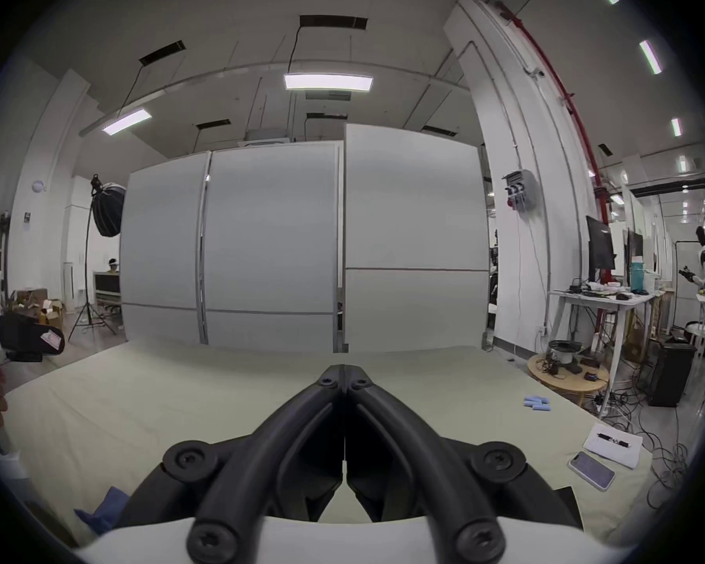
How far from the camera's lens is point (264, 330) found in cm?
145.5

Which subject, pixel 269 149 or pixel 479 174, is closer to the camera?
pixel 269 149

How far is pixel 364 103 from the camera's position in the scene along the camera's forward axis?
4984 mm

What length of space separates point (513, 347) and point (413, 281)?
151.9cm

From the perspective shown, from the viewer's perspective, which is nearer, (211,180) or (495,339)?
(211,180)

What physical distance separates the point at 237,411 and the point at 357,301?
41.48 inches

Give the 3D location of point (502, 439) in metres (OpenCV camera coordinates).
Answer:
(0.406, 0.423, 0.413)

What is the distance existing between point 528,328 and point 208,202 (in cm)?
300.5

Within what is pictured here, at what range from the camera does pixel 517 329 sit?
74.04 inches

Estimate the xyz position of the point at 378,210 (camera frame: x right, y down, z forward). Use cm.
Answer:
(18.1, -48.9, 147.9)

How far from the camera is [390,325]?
5.012 ft

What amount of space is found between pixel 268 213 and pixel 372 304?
94.6cm

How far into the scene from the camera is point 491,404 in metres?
0.583

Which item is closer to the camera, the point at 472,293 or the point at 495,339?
the point at 472,293

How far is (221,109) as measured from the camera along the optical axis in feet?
14.403

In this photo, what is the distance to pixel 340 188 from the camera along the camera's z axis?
147.1cm

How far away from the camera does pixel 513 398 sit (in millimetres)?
593

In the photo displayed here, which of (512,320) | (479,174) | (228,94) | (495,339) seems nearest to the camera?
(479,174)

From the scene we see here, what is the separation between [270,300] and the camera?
4.750 ft

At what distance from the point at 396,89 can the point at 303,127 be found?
328.4 centimetres

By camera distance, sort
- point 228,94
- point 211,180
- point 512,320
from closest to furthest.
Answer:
1. point 211,180
2. point 512,320
3. point 228,94

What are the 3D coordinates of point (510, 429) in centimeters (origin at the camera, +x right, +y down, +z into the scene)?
(45.4, 42.2, 44.4)

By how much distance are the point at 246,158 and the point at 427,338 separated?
189.4cm
